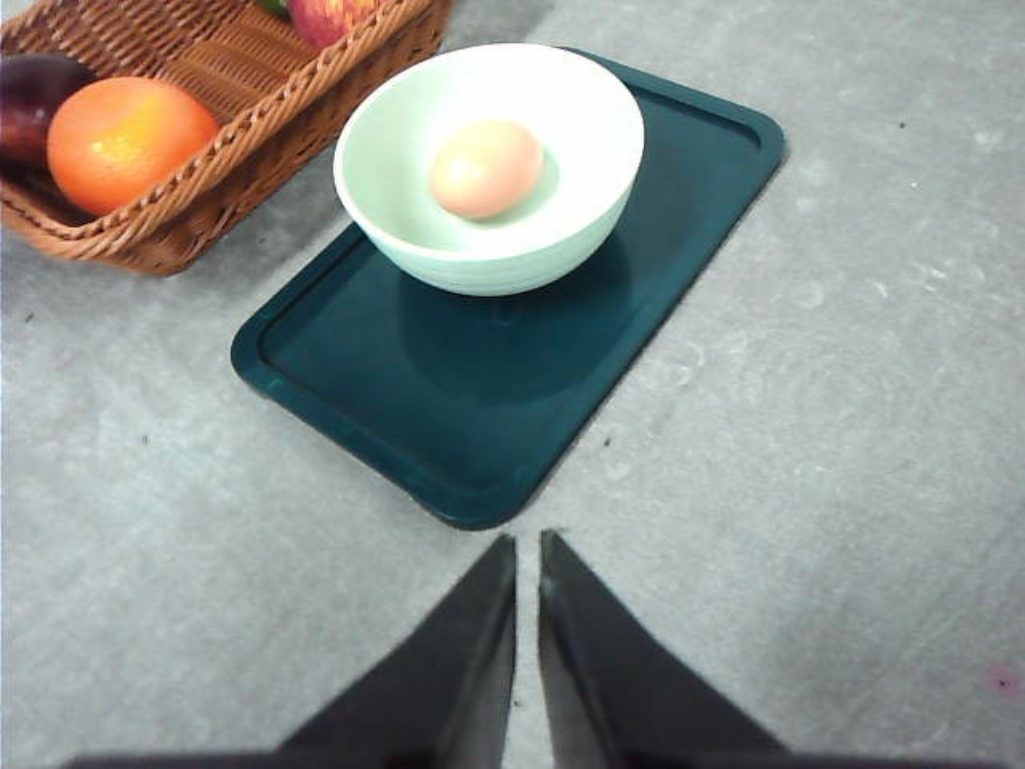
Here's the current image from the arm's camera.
Query: Width of the pale egg at (486, 169) greater than 10 centimetres? (Y/N)
Result: N
Query: Farther one, the pale egg at (486, 169) or the red apple at (322, 23)?
Result: the red apple
